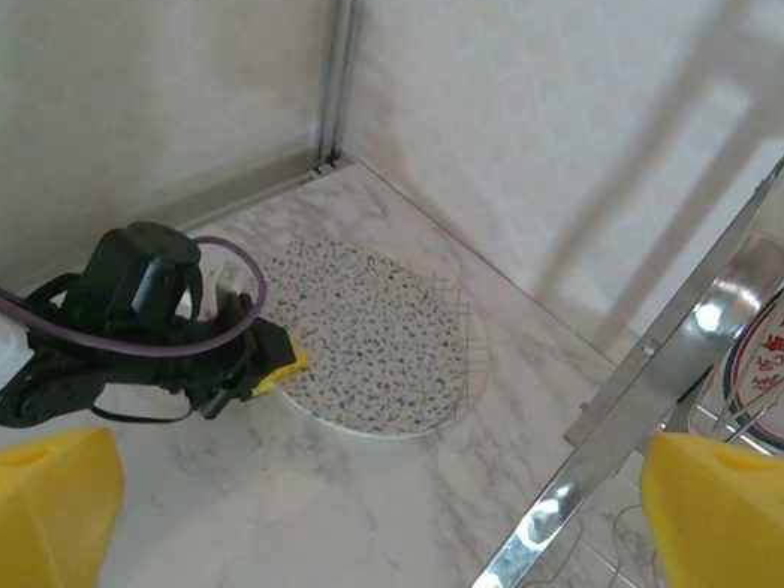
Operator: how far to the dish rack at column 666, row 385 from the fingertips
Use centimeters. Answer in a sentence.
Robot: The gap between the jaw tips and the dish rack at column 666, row 385 is about 20.8 centimeters.
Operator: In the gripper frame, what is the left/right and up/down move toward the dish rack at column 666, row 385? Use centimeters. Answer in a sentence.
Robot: The sideways and vertical offset from the gripper's axis to the dish rack at column 666, row 385 is 12.4 centimeters to the right and 9.6 centimeters down.
